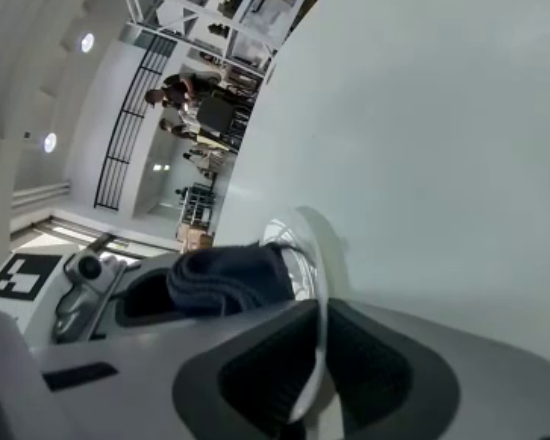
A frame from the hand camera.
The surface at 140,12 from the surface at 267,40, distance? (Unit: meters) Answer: It comes to 1.298 m.
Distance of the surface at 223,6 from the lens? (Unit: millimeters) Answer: It's roughly 1394 mm from the lens.
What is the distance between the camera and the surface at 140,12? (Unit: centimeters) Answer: 151.7 cm.
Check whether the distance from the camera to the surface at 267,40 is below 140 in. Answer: yes
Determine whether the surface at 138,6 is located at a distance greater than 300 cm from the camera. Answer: no
